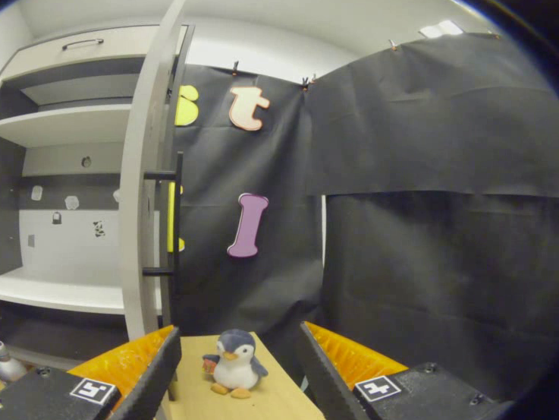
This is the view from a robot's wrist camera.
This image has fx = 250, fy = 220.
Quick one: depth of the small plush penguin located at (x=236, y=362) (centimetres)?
53.1 cm
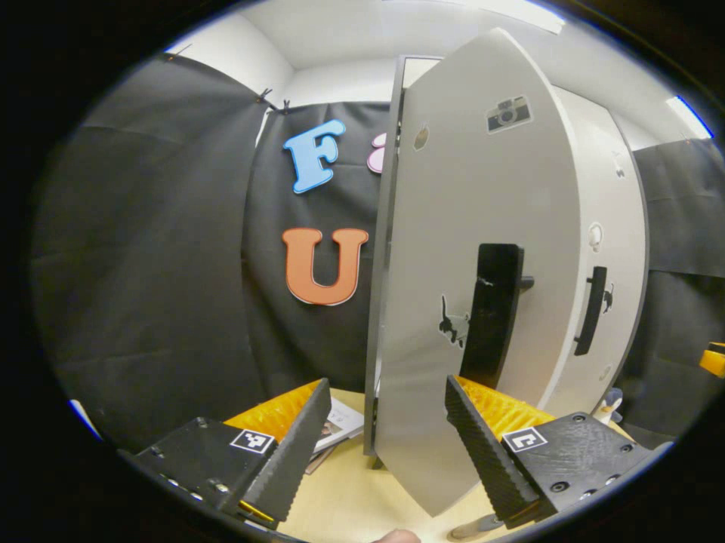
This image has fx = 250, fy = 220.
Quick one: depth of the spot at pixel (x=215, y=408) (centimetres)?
64.4 cm
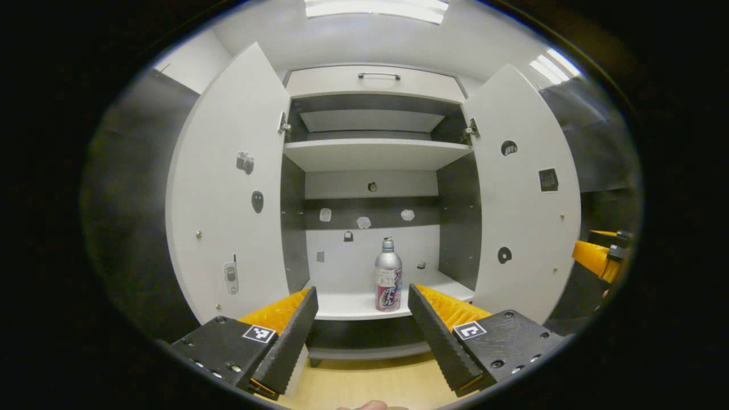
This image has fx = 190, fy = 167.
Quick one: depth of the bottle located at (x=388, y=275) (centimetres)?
35.2 cm
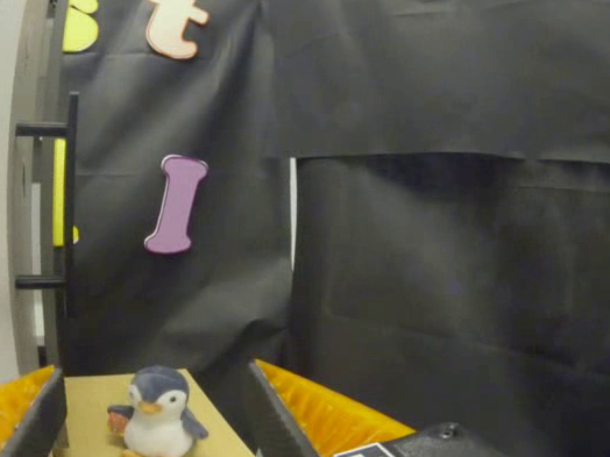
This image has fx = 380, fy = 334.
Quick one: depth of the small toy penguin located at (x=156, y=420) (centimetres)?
55.2 cm
